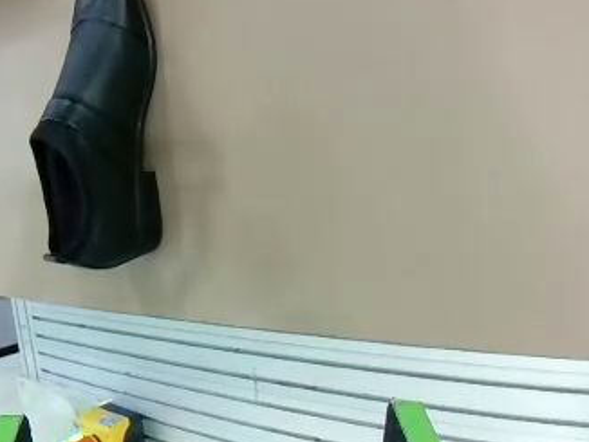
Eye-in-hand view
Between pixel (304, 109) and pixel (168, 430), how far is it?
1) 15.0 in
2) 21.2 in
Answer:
2
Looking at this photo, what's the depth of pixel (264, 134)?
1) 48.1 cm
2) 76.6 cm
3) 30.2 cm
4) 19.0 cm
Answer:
1
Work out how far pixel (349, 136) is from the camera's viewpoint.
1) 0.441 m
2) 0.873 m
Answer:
1
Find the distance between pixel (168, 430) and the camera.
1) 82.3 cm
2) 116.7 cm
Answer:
1
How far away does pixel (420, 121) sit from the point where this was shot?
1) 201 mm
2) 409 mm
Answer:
2
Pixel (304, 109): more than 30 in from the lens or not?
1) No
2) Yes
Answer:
1
